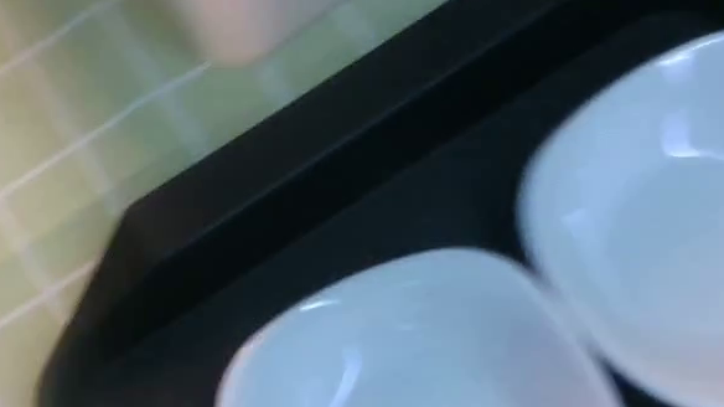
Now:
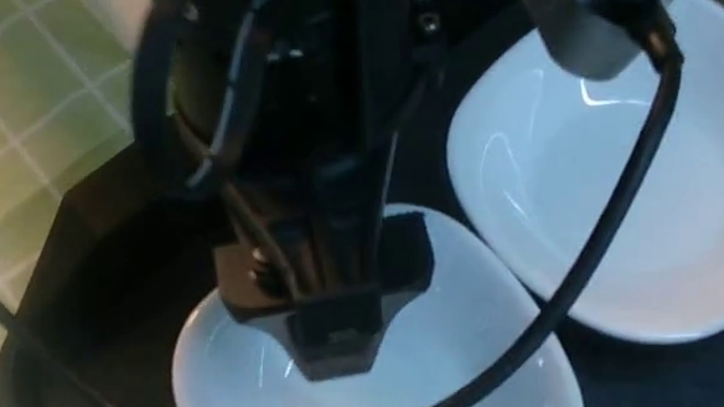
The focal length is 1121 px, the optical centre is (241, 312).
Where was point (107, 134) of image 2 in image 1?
[176, 145]
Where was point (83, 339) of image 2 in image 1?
[127, 359]
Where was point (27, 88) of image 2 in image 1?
[90, 93]
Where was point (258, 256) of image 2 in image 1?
moved
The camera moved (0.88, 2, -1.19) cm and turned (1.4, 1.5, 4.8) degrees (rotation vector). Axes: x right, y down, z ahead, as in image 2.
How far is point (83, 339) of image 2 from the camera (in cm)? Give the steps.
Same point in image 1: (127, 359)
Lens distortion: small
With the camera's turn undone = (127, 359) rotated by (-1.4, -1.5, -4.8) degrees = (103, 397)
Disparity in y = 397 - 339 = 58 px
Pixels from centre = 397 - 312 = 85 px
Depth = (focal length * move down - pixels from centre * move ahead) / disparity = (1121 * 2 - 85 * (-1.19)) / 58 = (2242 - (-101.15)) / 58 = 2343.15 / 58 = 40.4 cm
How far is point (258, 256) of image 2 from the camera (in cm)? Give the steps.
Same point in image 1: it moved, so can't triangulate
Depth by eye ~ 27.7 cm
